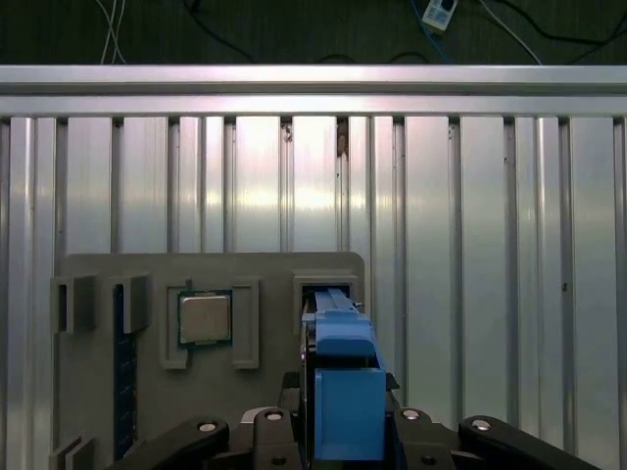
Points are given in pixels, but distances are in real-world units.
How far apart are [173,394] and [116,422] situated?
1.47 inches

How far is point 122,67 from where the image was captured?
0.28m

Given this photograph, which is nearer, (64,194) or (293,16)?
(64,194)

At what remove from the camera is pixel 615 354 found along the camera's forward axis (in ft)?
0.90

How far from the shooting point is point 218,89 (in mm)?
279

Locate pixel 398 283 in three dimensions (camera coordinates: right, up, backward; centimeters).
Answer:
(6.2, -3.1, -27.6)

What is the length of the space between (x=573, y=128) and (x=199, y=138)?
0.27m

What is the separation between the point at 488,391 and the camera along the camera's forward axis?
0.893 feet

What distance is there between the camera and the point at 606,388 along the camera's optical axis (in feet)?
0.90

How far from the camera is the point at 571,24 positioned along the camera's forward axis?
113.8 centimetres

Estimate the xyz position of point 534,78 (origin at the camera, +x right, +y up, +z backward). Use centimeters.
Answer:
(16.0, 11.5, -27.6)

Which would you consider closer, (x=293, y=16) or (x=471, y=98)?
(x=471, y=98)

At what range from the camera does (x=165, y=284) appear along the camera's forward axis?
0.26 meters

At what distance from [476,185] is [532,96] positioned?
3.01 inches

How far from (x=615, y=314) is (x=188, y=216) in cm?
31.2

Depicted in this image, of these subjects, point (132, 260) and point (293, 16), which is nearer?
point (132, 260)

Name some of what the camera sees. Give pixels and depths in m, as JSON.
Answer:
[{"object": "small square silver chip", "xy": [205, 318], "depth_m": 0.253}]

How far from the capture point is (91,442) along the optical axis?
0.26 metres
